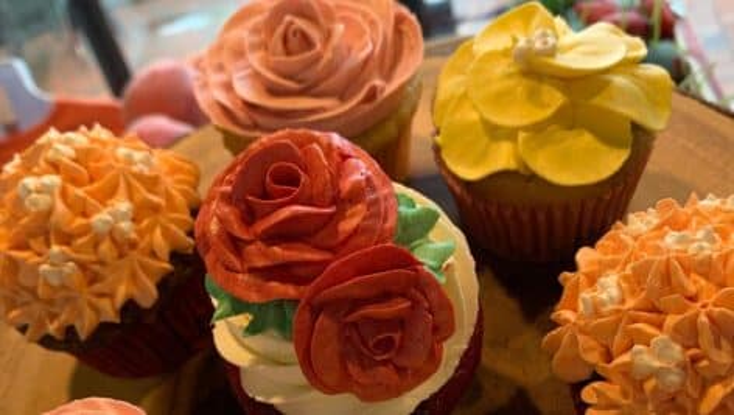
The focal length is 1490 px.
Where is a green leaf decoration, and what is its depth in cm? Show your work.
Pixel: (255, 311)
Edge pixels: (209, 294), (291, 324)
Span in the image = sqrt((291 - 209)**2 + (324 - 294)**2) = 87 px
Physical span ~ 2.5 cm
Depth = focal length * physical span / span in the image = 1490 * 2.5 / 87 = 42.8 cm
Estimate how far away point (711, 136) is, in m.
0.541
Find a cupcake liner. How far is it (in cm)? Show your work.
Pixel: (541, 218)
Edge pixels: (462, 224), (625, 210)
Span in the image = sqrt((625 - 462)**2 + (224 - 210)**2) = 164 px
Physical span ~ 5.6 cm
Depth = focal length * physical span / span in the image = 1490 * 5.6 / 164 = 50.9 cm
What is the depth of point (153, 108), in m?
0.734
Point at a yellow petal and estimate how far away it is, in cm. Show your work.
Pixel: (579, 148)
Edge pixels: (524, 162), (632, 137)
Span in the image = sqrt((632 - 524)**2 + (162 - 137)**2) = 111 px
Physical span ~ 3.5 cm
Depth = focal length * physical span / span in the image = 1490 * 3.5 / 111 = 47.0 cm
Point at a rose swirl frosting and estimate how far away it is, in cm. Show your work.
Pixel: (291, 213)
Edge pixels: (204, 258), (378, 168)
Span in the image = sqrt((378 - 204)**2 + (258 - 168)**2) = 196 px
Physical span ~ 5.5 cm
Depth = focal length * physical span / span in the image = 1490 * 5.5 / 196 = 41.8 cm
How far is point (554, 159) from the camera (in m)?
0.474
